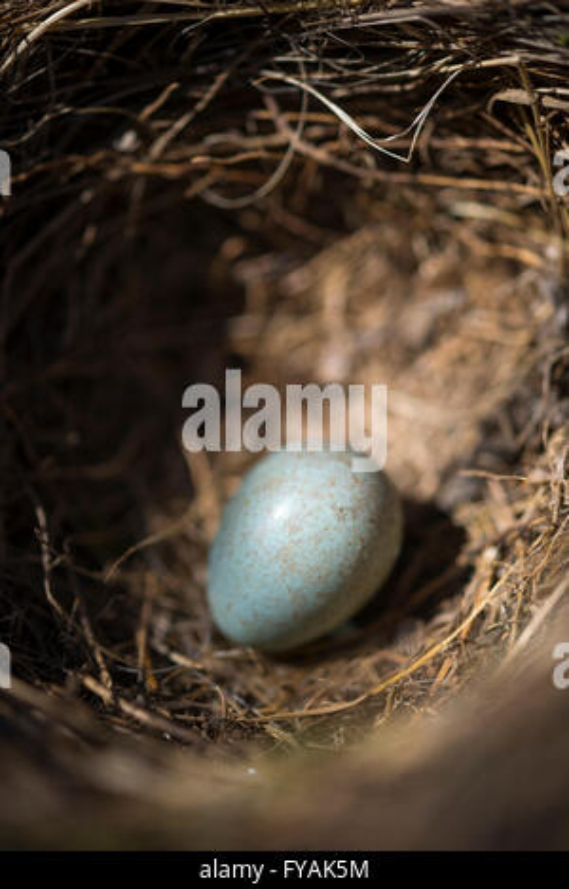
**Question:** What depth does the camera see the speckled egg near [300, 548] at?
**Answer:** 12.2 cm.

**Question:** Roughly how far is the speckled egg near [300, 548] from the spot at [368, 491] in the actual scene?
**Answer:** 1.1 cm.

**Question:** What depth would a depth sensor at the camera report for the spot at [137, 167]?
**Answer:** 14.2 cm.

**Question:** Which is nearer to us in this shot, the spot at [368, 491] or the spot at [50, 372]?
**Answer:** The spot at [368, 491].

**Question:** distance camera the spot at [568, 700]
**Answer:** 10.0 cm.

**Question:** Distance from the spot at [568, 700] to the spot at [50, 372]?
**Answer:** 8.7 cm.

